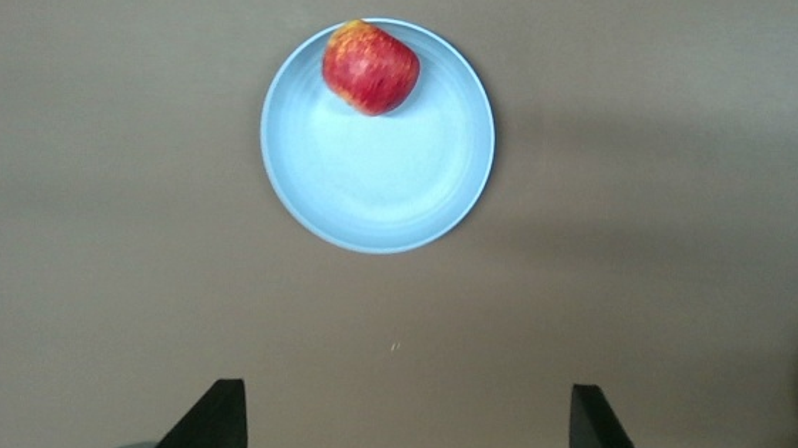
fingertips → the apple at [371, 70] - 30 centimeters
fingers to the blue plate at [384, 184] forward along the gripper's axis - 33 centimeters
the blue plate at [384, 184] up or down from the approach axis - Up
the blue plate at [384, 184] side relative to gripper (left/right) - Left
